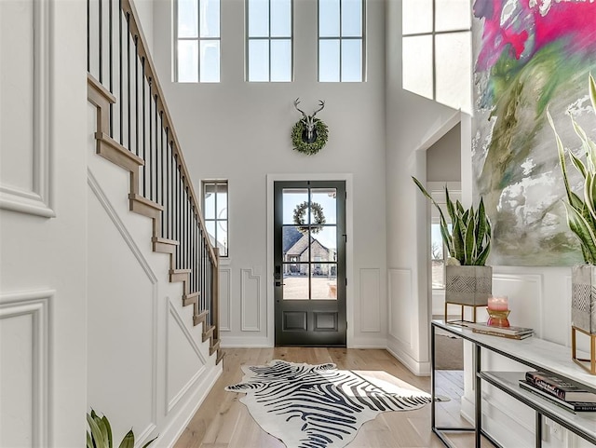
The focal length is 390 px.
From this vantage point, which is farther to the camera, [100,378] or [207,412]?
[207,412]

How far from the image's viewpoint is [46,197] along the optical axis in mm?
810

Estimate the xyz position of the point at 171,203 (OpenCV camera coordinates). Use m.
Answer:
(-0.88, -0.14, 2.74)

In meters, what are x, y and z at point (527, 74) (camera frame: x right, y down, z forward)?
(1.23, -0.80, 2.10)

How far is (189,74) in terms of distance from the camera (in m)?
5.21

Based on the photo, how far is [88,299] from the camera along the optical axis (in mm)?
1537

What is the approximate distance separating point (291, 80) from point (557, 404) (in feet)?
15.0

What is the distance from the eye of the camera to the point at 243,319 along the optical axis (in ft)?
16.1

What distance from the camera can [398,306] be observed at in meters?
4.52

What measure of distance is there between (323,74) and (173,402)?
4249mm

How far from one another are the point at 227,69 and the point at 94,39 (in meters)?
1.54

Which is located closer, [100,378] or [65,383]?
[65,383]

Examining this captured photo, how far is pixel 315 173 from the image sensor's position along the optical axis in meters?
5.00

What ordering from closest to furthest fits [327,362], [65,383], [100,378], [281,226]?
[65,383] → [100,378] → [327,362] → [281,226]

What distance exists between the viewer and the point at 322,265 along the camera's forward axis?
499 centimetres

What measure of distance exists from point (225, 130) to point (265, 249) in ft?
5.27

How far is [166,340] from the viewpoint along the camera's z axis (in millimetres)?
2365

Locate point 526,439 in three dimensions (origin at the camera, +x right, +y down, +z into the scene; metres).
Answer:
(1.22, 1.15, 2.09)

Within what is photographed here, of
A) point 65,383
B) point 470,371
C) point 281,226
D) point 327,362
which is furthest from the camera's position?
point 281,226

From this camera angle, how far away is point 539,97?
1.99 metres

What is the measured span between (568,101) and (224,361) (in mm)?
3808

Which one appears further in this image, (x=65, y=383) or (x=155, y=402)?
(x=155, y=402)

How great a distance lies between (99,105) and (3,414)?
4.12ft
